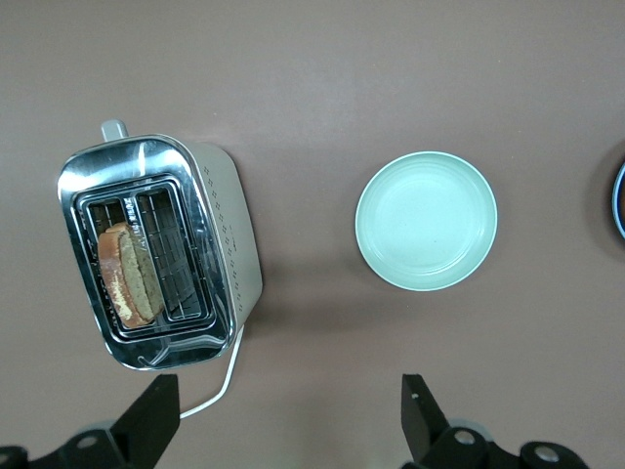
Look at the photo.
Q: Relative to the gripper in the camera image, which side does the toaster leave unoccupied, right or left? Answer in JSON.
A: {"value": "right"}
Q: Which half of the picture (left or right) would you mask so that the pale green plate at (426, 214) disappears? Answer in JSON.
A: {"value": "right"}
